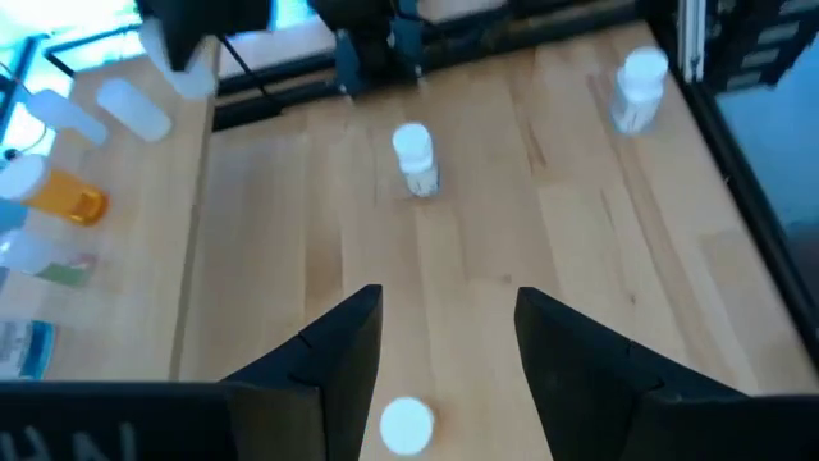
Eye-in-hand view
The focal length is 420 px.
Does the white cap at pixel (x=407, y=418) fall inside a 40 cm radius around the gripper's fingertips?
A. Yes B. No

A

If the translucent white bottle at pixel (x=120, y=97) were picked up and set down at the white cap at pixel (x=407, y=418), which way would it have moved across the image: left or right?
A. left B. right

B

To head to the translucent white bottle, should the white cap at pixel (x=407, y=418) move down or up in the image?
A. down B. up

B

